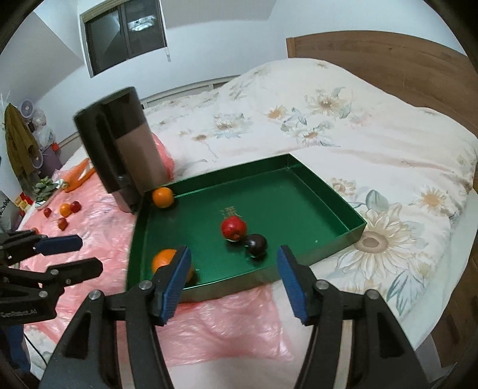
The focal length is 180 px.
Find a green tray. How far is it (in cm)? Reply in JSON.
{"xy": [283, 203], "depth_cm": 28.7}
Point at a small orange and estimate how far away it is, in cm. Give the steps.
Location: (163, 197)
Edges: (162, 187), (163, 208)
Size in pixels = √((163 − 162)² + (208 − 187)²) = 21 px
Physical size ≈ 3.7 cm
Distance from the camera = focal length × physical size / size in pixels = 180 × 3.7 / 21 = 31.7 cm
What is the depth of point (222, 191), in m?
0.332
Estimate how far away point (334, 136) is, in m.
0.424
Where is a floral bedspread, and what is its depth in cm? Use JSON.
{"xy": [257, 109], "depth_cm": 64.8}
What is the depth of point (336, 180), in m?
0.297
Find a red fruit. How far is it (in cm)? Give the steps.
Location: (233, 227)
Edges: (226, 218), (240, 239)
Size in pixels = √((240 − 226)² + (239 − 218)²) = 25 px
Physical size ≈ 3.2 cm
Distance from the camera = focal length × physical size / size in pixels = 180 × 3.2 / 25 = 23.0 cm
